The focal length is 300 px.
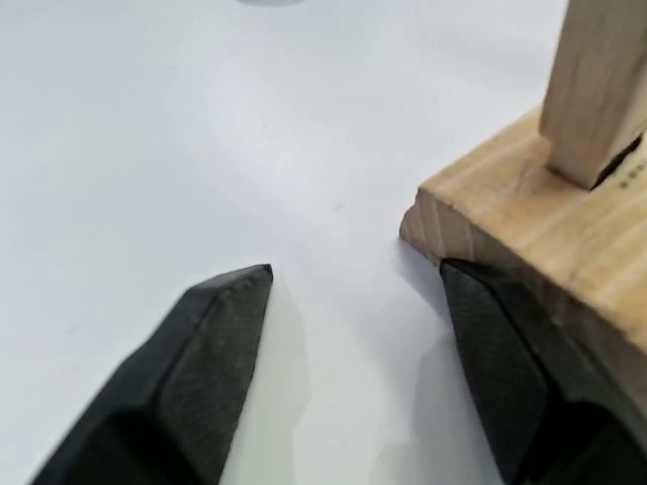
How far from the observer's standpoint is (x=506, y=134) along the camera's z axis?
9.3 centimetres

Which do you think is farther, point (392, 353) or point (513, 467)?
point (392, 353)

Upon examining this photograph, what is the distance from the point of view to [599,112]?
0.06m

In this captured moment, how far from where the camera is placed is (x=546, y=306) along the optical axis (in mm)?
70

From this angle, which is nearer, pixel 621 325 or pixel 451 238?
pixel 621 325

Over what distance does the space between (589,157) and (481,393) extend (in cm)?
6.0

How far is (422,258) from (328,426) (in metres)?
0.06

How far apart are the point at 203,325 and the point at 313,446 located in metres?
0.05

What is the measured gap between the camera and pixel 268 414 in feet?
0.28

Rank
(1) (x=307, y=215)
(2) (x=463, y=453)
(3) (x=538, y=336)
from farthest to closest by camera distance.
(1) (x=307, y=215), (2) (x=463, y=453), (3) (x=538, y=336)

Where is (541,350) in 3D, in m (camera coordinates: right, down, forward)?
(0.036, 0.016, 0.054)

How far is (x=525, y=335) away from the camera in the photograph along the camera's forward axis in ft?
0.18

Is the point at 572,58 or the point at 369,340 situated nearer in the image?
the point at 572,58

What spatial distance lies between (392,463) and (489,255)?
59 millimetres

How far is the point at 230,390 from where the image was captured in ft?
0.23

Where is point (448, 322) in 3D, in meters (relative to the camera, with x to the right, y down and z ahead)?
(0.036, 0.020, 0.096)

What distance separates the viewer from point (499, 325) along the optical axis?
62 mm

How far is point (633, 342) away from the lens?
5.9cm

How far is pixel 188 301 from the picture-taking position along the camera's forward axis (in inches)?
2.62

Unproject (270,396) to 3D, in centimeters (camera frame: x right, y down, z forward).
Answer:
(-1.8, 4.0, 8.8)

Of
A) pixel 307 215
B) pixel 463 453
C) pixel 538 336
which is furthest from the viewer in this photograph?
pixel 307 215

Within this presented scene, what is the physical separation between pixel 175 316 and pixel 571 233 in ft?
0.30

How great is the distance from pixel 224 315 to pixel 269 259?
0.144 feet
